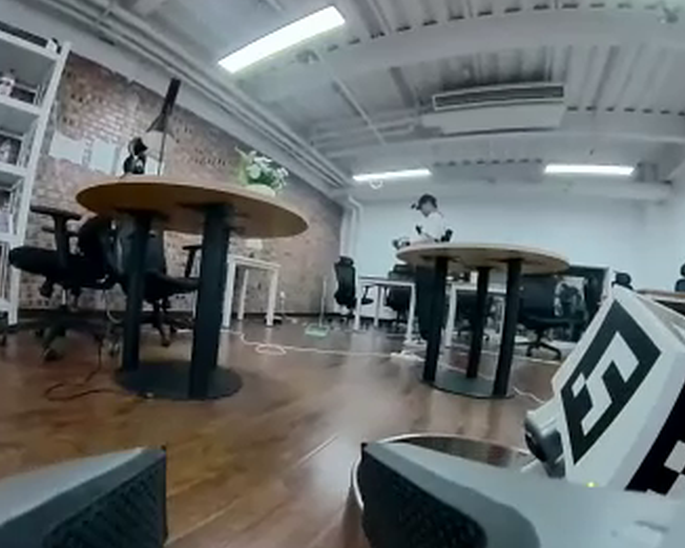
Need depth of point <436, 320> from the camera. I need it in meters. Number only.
1.87
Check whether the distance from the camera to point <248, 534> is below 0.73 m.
Yes
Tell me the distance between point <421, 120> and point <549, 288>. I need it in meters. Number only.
2.70
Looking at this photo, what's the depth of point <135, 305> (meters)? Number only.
1.16
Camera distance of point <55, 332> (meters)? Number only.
1.10
